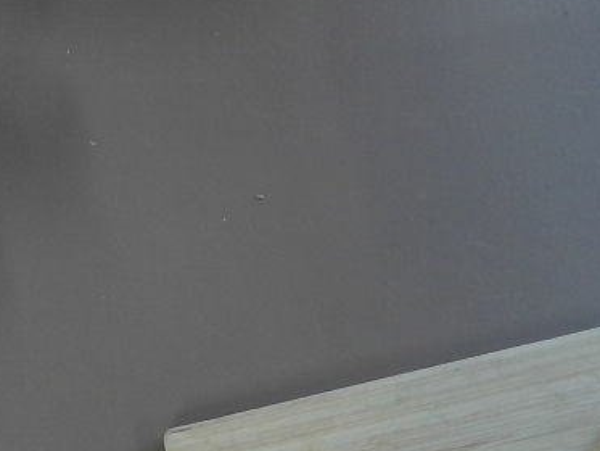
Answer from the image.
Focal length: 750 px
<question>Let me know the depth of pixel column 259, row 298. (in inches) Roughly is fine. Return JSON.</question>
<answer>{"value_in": 15}</answer>
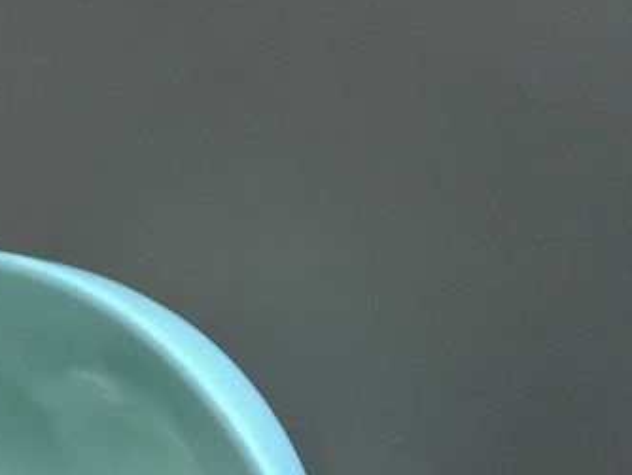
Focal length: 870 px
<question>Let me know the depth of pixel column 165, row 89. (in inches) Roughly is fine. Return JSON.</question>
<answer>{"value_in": 8}</answer>
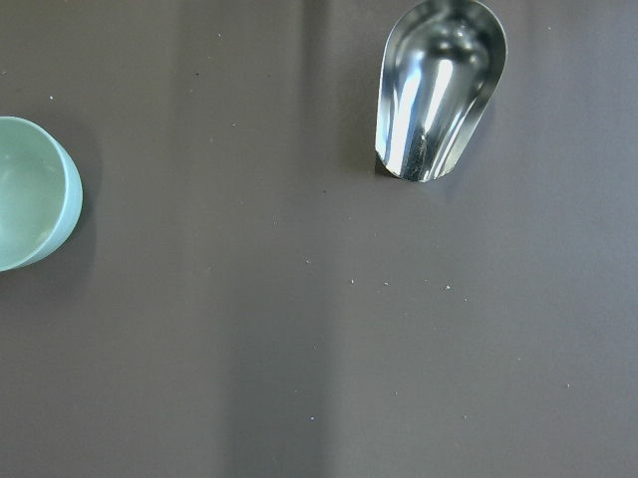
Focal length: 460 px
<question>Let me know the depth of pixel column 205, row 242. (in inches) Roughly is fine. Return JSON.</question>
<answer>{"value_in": 16}</answer>
